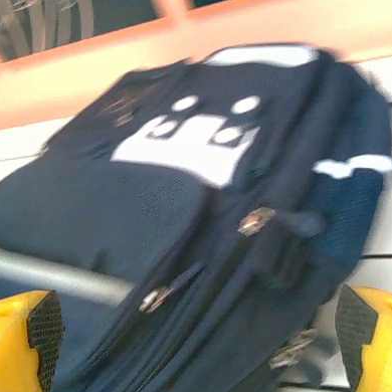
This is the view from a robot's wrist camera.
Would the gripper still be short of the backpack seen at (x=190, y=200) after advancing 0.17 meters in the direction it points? No
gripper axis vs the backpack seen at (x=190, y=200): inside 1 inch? No
